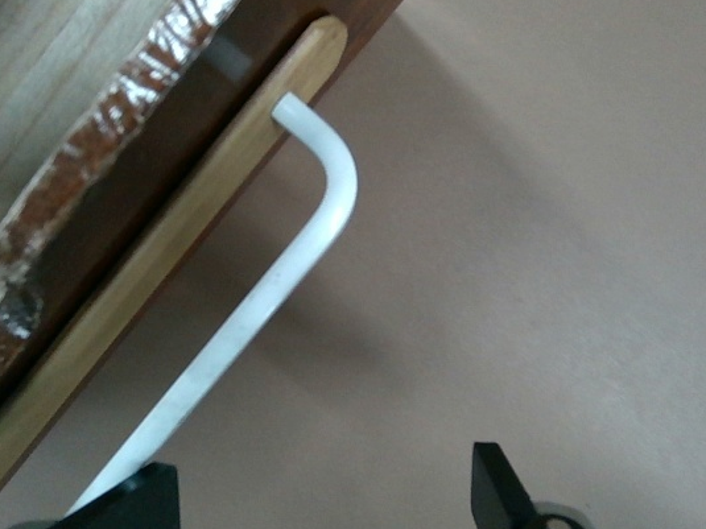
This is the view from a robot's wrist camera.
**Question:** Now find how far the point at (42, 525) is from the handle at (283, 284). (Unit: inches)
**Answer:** Approx. 3.0 inches.

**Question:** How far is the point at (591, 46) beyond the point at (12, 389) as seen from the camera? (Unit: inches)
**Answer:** Approx. 5.6 inches.

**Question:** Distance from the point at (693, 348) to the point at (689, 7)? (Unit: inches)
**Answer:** Approx. 6.9 inches.

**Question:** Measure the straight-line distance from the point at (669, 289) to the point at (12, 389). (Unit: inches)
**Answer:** Approx. 11.2 inches.

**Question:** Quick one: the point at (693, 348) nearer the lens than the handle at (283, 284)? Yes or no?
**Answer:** No.

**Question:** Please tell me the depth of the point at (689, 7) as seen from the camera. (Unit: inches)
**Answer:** Approx. 10.3 inches.

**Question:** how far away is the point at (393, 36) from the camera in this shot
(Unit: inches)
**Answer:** Approx. 10.8 inches.

